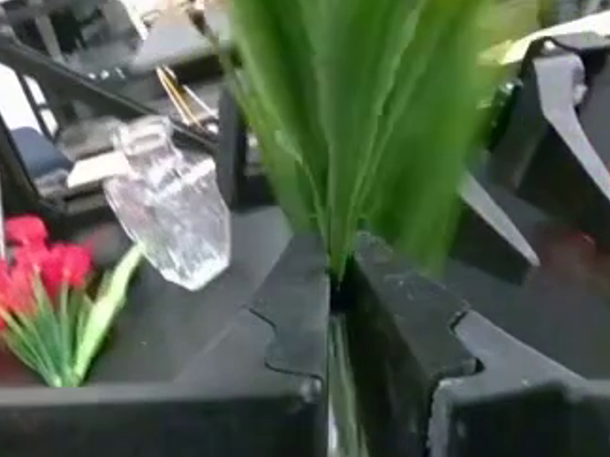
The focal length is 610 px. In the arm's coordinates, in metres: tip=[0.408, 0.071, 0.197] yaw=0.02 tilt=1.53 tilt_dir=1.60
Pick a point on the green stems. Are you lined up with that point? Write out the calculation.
Green stems: at (335, 21)
Going straight down, the gripper lands at: (350, 255)
Offset right in the image: about 0.007 m (measured parallel to the ground, though from here the point appears left of the landing spot)
Offset up in the image: about 0.011 m
Image right, in the arm's axes = (cos(yaw), sin(yaw)) = (cos(0.02), sin(0.02)) = (1.000, 0.020)
Image up, in the arm's axes = (-sin(yaw), cos(yaw)) = (-0.020, 1.000)
Move = offset right * image right + offset up * image up = 0.007 * (1.000, 0.020) + 0.011 * (-0.020, 1.000) = (0.007, 0.011) m
New position = tip + move = (0.408, 0.071) + (0.007, 0.011) = (0.415, 0.082) m
Distance to move = sqrt(0.007^2 + 0.011^2) = 0.013 m
Lined up (within 0.02 m)? 0.013 < 0.02, so yes
